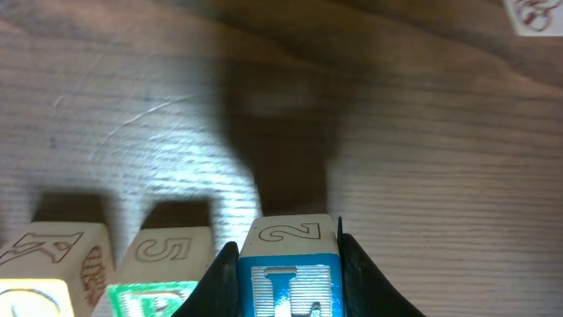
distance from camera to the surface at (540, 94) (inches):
4.5
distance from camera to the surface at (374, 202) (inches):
5.0
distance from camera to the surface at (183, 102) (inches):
4.1
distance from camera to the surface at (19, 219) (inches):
4.6
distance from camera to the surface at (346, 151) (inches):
4.6
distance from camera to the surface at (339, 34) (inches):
3.9
